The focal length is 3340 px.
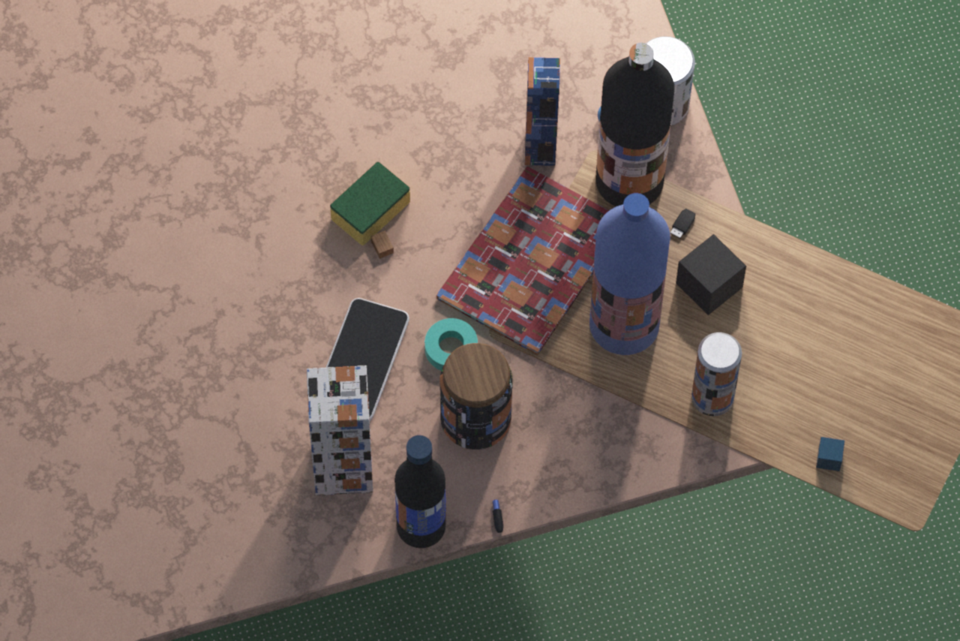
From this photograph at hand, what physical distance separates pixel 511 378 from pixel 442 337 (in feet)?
0.567

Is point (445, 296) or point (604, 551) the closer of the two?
point (445, 296)

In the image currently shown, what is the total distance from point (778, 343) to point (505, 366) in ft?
1.245

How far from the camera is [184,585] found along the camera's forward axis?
158.44 inches

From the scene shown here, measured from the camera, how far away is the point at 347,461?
3.992 m

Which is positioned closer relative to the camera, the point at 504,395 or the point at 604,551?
the point at 504,395

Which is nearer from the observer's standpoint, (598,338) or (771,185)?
(598,338)

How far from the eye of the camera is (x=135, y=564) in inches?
158.91

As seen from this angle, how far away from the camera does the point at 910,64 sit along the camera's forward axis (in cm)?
540.5

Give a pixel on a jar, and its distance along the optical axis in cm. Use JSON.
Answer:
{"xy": [475, 396], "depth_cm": 399.1}

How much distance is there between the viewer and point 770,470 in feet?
16.675

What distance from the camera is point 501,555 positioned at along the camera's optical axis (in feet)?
16.460

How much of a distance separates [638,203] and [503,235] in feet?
1.172

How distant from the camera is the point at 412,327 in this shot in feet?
13.718

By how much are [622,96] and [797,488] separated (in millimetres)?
1199

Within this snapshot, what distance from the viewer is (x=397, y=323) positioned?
4175 mm

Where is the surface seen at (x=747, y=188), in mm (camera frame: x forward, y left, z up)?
(5301, -424, 210)

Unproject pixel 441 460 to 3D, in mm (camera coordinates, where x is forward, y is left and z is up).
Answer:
(4100, 47, -172)

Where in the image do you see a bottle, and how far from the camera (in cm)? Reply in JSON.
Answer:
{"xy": [634, 127], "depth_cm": 406.7}
